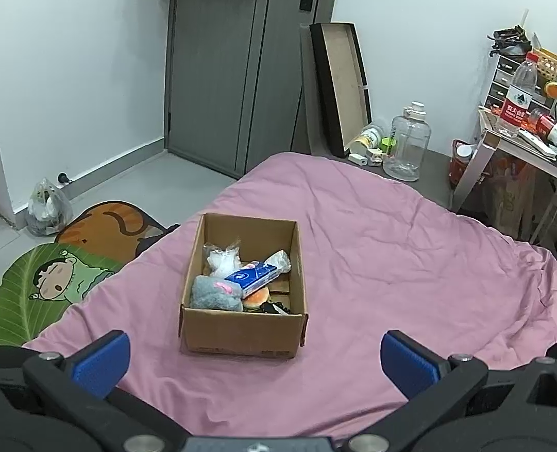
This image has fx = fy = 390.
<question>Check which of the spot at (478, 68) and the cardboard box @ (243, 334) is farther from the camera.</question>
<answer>The spot at (478, 68)</answer>
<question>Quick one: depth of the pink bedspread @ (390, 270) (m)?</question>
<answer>~0.675 m</answer>
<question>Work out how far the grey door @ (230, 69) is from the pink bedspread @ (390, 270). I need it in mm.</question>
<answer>~1228 mm</answer>
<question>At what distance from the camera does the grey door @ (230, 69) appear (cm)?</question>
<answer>~155.4 cm</answer>
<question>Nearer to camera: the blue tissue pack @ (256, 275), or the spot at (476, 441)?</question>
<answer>The spot at (476, 441)</answer>
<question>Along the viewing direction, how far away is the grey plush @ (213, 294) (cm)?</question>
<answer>~45.7 cm</answer>
